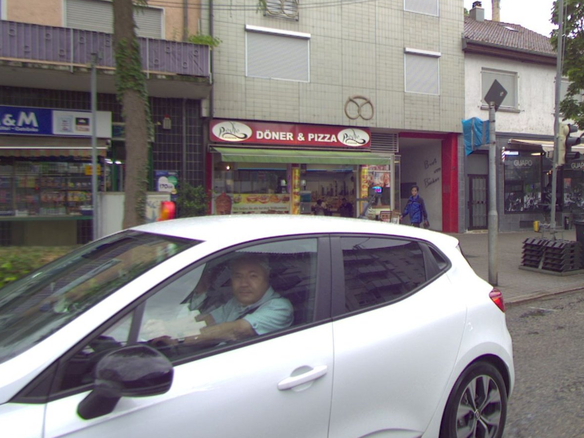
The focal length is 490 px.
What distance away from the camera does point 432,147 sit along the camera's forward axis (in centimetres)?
1919

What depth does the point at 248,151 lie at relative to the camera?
1444 centimetres

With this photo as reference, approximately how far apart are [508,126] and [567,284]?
11.8 meters

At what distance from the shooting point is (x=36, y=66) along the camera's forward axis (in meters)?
11.9

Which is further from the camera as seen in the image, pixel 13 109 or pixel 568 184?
pixel 568 184

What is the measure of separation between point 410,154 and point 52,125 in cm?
1351

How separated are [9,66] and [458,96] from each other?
13662mm

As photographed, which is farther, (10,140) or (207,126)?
(207,126)

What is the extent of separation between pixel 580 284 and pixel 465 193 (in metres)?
9.92

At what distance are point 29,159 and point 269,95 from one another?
6.59m

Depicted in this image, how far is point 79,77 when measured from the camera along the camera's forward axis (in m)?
12.5

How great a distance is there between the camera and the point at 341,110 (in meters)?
15.7

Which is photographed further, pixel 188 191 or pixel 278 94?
pixel 278 94

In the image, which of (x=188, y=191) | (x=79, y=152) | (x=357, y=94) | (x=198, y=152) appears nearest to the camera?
(x=79, y=152)

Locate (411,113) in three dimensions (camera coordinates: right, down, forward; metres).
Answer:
(4.19, -3.55, 16.59)

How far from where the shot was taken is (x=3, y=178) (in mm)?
13211

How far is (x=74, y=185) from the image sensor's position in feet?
45.1

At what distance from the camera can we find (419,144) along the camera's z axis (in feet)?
65.6

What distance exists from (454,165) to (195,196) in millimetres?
9812

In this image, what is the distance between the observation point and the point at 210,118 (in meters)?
14.5

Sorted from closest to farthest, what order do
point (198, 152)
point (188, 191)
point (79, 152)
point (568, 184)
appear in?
point (79, 152) → point (188, 191) → point (198, 152) → point (568, 184)

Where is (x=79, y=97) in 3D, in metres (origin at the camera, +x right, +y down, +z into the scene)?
(-5.59, -3.12, 13.56)

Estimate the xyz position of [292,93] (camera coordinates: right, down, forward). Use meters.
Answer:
(0.04, -3.78, 15.24)
